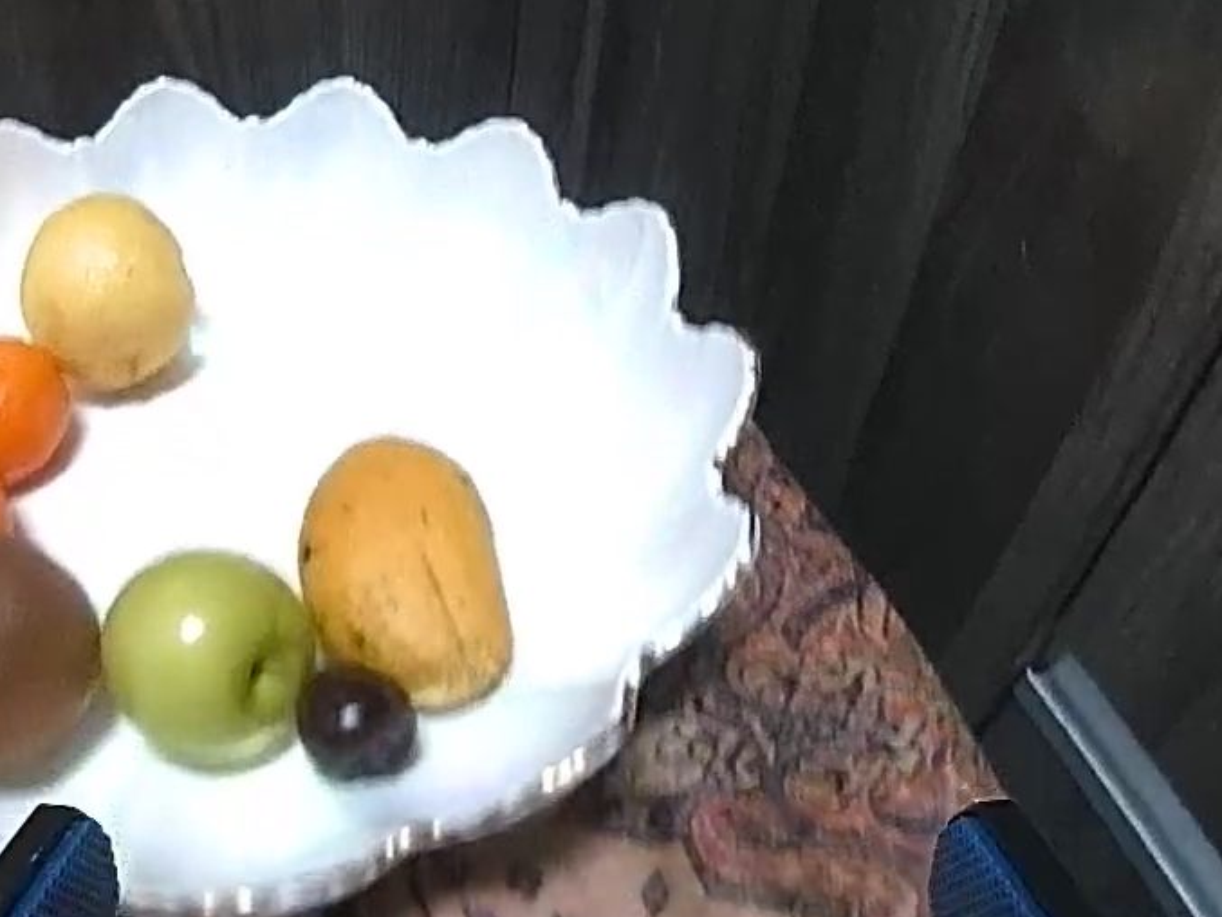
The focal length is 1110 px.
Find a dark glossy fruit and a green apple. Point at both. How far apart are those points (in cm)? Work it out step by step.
Dark glossy fruit: pixel (349, 721), depth ≈ 23.5 cm
Green apple: pixel (210, 639), depth ≈ 23.2 cm
Offset in the image plane ≈ 3.5 cm
Depth offset = 23.5 − 23.2 = 0.3 cm
Total distance = √(offset in the image plane² + depth offset²) = √(3.5² + 0.3²) = 3.5 cm
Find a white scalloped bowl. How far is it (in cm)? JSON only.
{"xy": [379, 280], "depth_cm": 35.4}
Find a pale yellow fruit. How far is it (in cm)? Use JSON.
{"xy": [109, 296], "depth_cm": 30.6}
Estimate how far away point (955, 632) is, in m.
0.411
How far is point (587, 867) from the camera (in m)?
0.251
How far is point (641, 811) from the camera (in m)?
0.256
